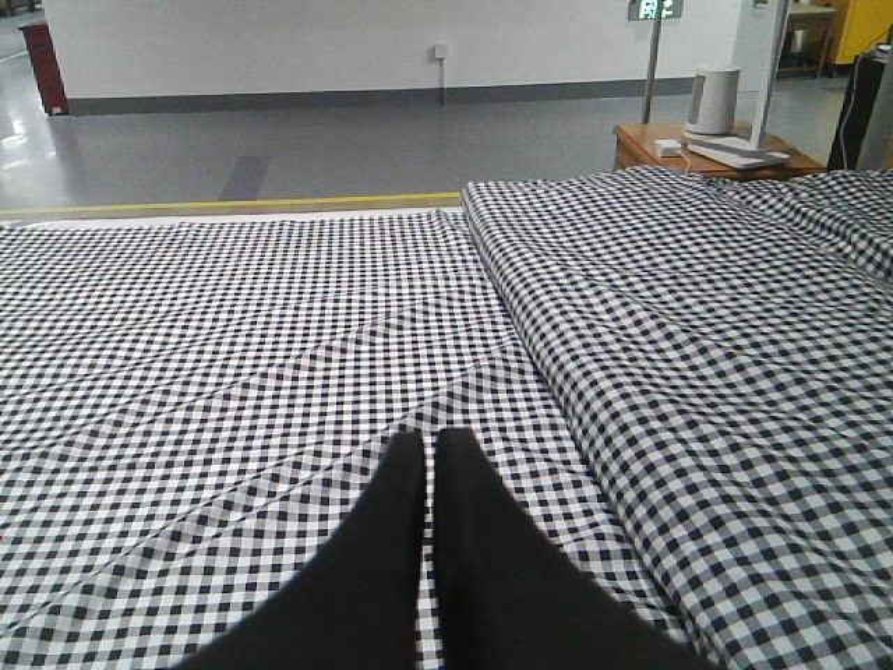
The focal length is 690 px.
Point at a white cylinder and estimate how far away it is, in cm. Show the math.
Pixel: (715, 97)
Edge pixels: (708, 134), (717, 67)
Span in pixels = √((717 - 708)² + (134 - 67)²) = 68 px
True span ≈ 17.9 cm
Depth = focal length × true span / span in pixels = 690 × 17.9 / 68 = 181.6 cm
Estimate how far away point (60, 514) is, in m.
0.723
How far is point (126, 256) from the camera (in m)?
1.329
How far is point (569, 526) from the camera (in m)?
0.693
